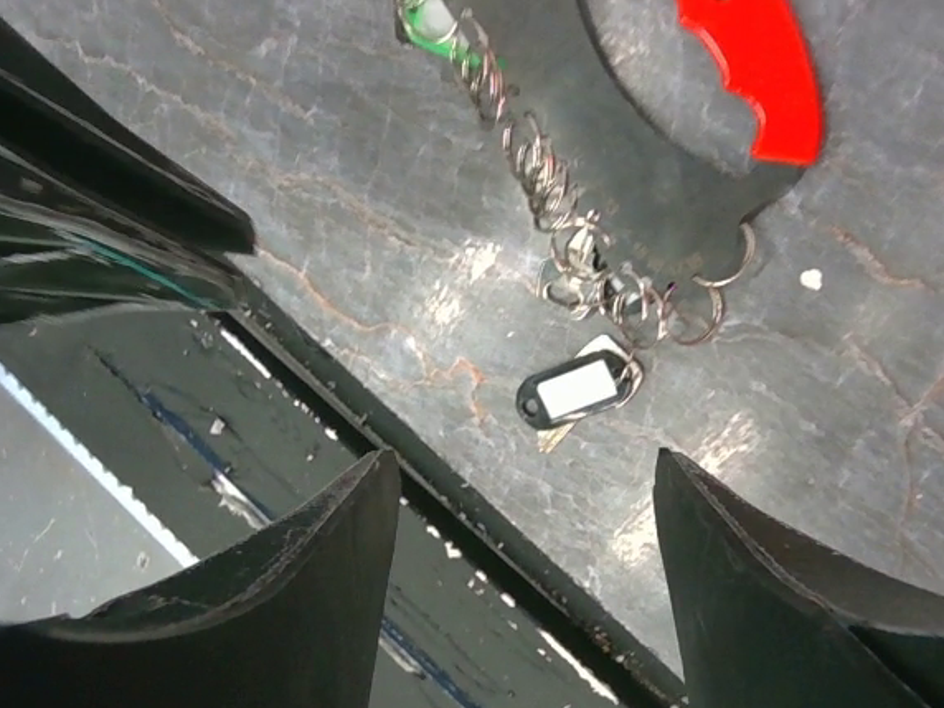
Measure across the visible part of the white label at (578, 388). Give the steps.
Actual span ≈ 2.9 cm
Edge pixels: (542, 403), (610, 376)
Apparent span = √((610 - 542)² + (403 - 376)²) = 73 px
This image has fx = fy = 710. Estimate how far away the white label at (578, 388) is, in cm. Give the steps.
Depth = focal length × actual span / apparent span = 710 × 2.9 / 73 = 28.2 cm
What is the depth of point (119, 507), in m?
0.374
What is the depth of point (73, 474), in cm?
38.0
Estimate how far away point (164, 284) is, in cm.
17.4
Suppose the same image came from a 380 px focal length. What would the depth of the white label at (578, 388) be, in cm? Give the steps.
Depth = focal length × actual span / apparent span = 380 × 2.9 / 73 = 15.1 cm
